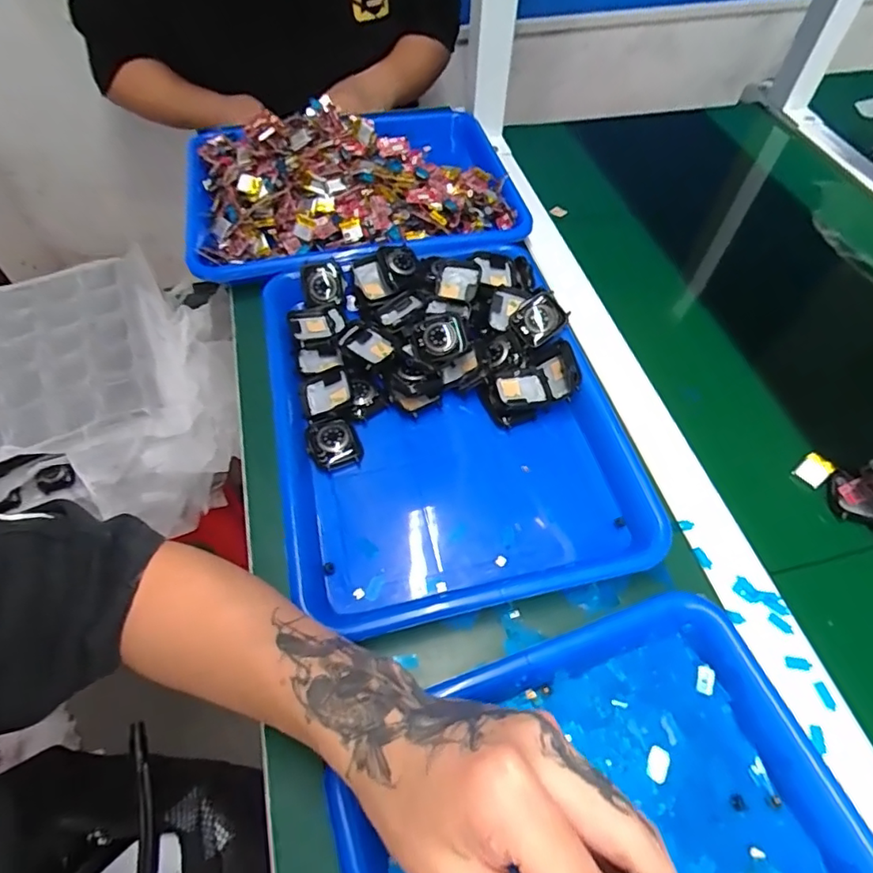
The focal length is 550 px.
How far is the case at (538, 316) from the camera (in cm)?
45.9
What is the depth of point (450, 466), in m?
0.411
